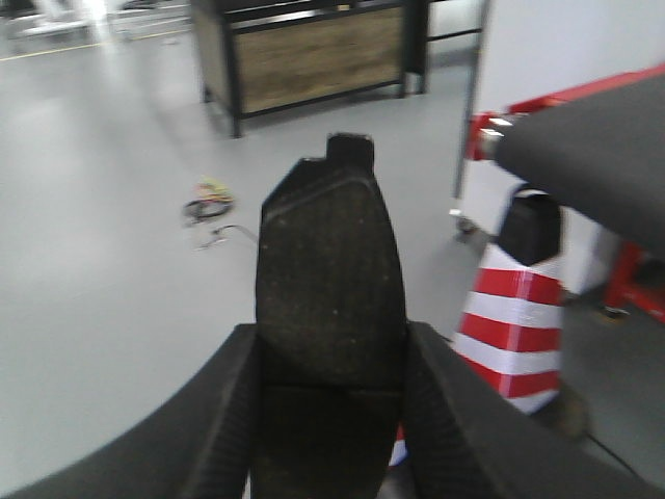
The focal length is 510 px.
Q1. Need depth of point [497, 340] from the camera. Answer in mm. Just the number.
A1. 1106

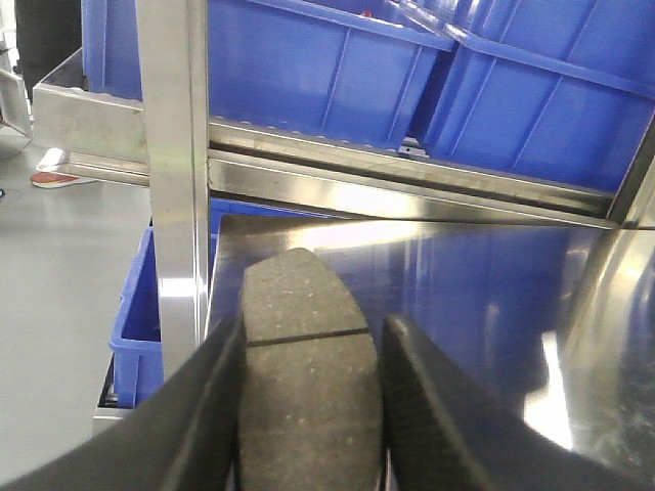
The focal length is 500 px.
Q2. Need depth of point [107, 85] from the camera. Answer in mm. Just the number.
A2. 643

